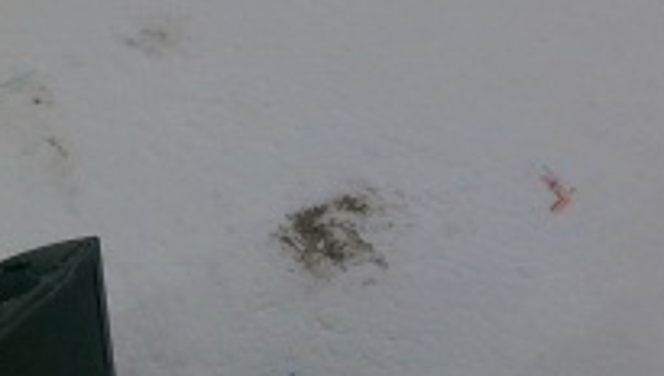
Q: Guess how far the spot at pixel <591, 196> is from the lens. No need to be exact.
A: Roughly 7 in.
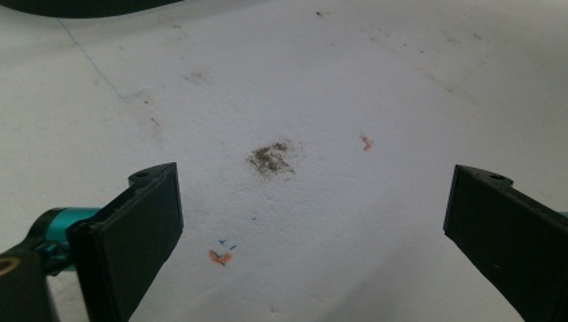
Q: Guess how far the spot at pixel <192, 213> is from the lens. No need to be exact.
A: Roughly 5 in.
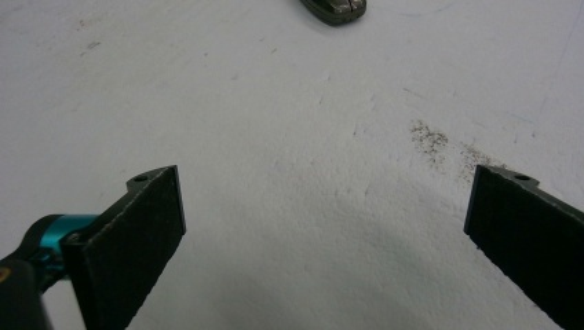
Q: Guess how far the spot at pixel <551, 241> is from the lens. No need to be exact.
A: Roughly 3 in.
